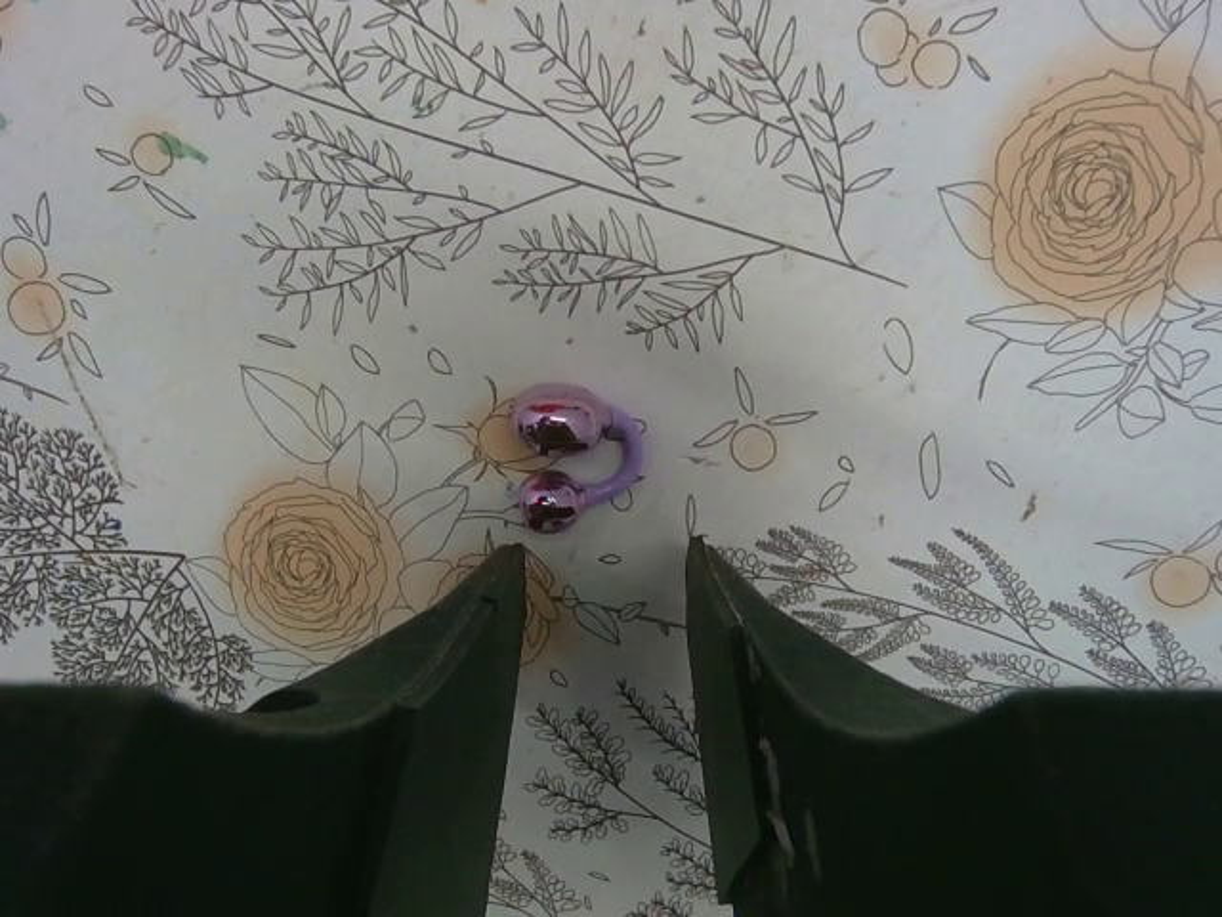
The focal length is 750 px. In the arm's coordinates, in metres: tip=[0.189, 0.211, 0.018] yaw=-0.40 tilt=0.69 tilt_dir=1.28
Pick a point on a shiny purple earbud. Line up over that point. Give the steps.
Shiny purple earbud: at (558, 419)
Where the gripper would land: (608, 552)
Offset right in the picture ≈ -0.009 m
Offset up in the picture ≈ 0.029 m
Picture right, in the arm's axes = (cos(yaw), sin(yaw)) = (cos(-0.40), sin(-0.40)) = (0.921, -0.389)
Picture up, in the arm's axes = (-sin(yaw), cos(yaw)) = (0.389, 0.921)
Move = offset right × picture right + offset up × picture up = -0.009 × (0.921, -0.389) + 0.029 × (0.389, 0.921) = (0.003, 0.030) m
Goal = tip + move = (0.189, 0.211) + (0.003, 0.030) = (0.192, 0.241) m
Length of the move = √(0.003² + 0.030²) = 0.030 m
Lined up before the move (within 0.02 m)? 0.030 ≥ 0.02, so no
